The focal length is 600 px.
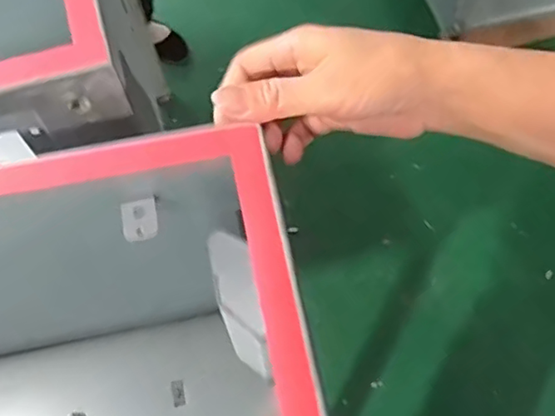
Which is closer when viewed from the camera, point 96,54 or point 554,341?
point 96,54

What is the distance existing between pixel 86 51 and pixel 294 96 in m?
0.125

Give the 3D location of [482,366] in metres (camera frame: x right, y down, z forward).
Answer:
(0.470, 0.362, 1.334)

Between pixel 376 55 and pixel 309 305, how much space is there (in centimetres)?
102.6

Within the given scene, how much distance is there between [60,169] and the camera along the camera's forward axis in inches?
11.95

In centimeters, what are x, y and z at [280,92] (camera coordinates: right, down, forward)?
(0.2, -5.5, 28.5)

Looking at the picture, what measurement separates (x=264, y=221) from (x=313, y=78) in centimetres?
7.2

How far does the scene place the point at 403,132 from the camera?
31.3 centimetres

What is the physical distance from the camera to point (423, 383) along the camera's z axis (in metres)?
1.276

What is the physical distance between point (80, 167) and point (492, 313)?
121.8 cm

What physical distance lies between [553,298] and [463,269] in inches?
8.36

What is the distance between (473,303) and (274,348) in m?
1.186

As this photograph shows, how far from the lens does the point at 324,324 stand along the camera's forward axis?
1.259m

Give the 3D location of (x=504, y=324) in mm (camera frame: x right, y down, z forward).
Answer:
(520, 264, 1328)

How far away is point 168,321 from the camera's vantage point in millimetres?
579

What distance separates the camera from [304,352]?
0.845 feet

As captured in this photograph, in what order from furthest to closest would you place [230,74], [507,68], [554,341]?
[554,341]
[230,74]
[507,68]

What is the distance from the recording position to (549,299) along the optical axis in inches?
51.79

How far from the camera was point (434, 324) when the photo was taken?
4.405 feet

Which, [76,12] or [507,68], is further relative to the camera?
[76,12]

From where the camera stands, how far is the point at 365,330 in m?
1.275

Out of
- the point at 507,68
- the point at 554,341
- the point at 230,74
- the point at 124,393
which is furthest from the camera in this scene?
the point at 554,341

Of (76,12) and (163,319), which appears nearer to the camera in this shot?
(76,12)
